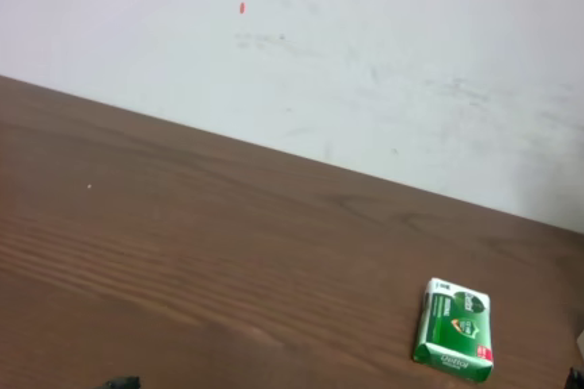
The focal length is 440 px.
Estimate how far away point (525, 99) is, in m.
0.544
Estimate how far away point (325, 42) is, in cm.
53.8
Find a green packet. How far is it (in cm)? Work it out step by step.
Position in the image: (452, 346)
Opposite edges: (421, 318), (490, 341)
Size in the image = sqrt((490 - 421)^2 + (341 - 318)^2) = 73 px
Real size ≈ 5.6 cm
Distance from the camera = focal length * real size / size in the image = 440 * 5.6 / 73 = 33.8 cm
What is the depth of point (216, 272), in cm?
37.5
